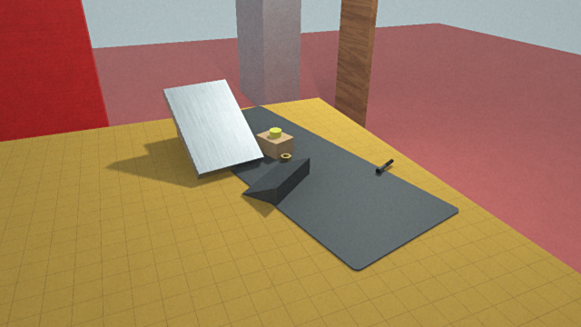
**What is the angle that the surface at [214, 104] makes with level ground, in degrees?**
34

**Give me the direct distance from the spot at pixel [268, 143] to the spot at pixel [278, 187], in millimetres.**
180

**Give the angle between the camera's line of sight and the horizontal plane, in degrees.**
28

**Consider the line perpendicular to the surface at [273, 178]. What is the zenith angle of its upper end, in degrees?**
26

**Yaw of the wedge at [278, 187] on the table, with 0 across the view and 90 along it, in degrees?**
62

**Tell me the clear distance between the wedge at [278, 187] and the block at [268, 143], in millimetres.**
21

